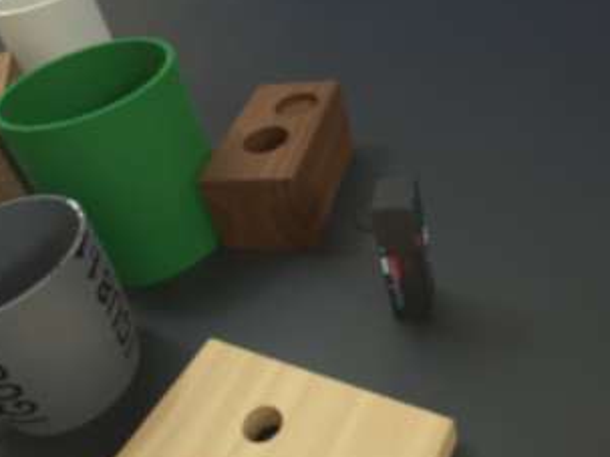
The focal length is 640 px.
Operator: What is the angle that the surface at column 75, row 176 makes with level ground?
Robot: 90 deg
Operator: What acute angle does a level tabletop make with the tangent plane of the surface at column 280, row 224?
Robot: 90 deg
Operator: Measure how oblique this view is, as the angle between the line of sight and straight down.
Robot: 51 deg
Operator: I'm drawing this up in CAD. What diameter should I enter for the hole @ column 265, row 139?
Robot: 24 mm
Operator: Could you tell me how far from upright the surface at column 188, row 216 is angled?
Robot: 0 deg
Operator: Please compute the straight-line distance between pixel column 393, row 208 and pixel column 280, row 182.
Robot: 76 mm
